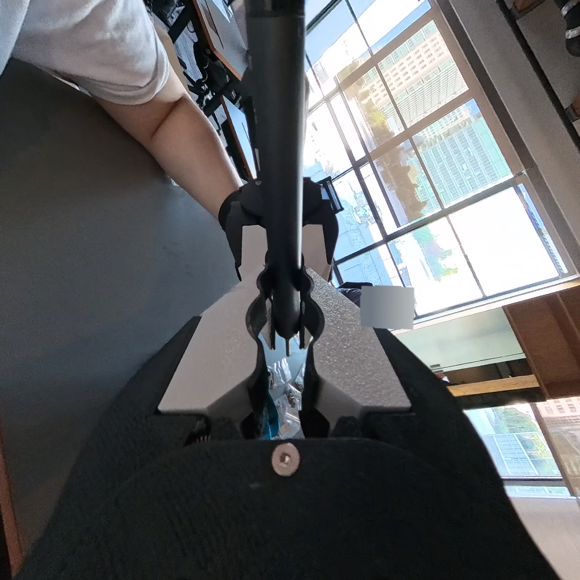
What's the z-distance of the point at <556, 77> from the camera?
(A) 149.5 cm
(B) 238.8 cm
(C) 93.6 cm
B
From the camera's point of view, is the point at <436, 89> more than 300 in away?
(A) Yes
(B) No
B
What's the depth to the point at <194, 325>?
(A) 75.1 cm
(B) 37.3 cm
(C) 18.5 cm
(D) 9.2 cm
D
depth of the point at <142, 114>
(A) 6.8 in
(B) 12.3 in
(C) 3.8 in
B
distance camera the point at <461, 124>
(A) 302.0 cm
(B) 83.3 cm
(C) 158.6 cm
A
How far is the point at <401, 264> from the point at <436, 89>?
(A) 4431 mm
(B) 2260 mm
B
